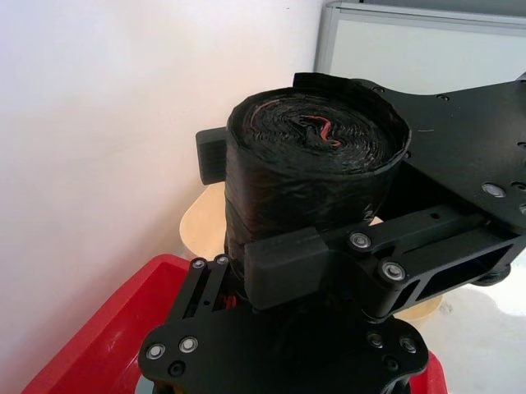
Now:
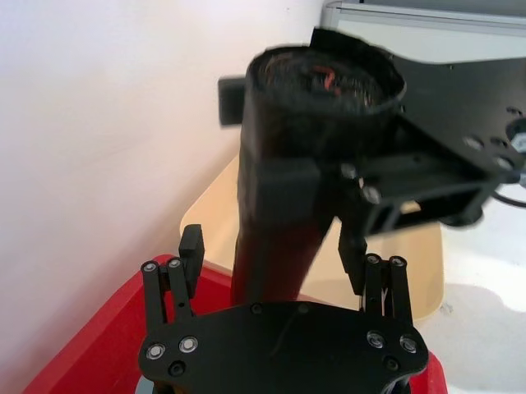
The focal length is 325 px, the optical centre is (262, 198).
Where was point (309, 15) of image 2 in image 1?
[309, 14]
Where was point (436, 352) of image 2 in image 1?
[435, 351]
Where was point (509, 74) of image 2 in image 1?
moved
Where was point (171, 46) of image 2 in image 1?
[170, 46]
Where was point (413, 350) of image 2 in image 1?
on the gripper
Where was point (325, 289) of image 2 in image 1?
hidden
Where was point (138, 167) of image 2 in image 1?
[138, 167]
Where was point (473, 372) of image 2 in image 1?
[473, 372]
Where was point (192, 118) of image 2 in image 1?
[192, 118]
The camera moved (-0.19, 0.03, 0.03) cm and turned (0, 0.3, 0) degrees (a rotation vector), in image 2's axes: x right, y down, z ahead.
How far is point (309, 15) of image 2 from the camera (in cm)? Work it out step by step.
Match in image 1: (309, 14)
Lens distortion: small
Corrected for the turn = (309, 14) rotated by (0, -0.3, 0) degrees = (307, 14)
Parallax in x = 307 - 309 = -2 px, too small to triangulate
Depth by eye: about 65.8 cm
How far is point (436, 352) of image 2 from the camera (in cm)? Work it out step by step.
Match in image 1: (435, 351)
Lens distortion: small
Corrected for the turn = (435, 351) rotated by (0, -0.3, 0) degrees = (433, 351)
Parallax in x = 433 - 436 = -3 px, too small to triangulate
Depth by eye: about 30.3 cm
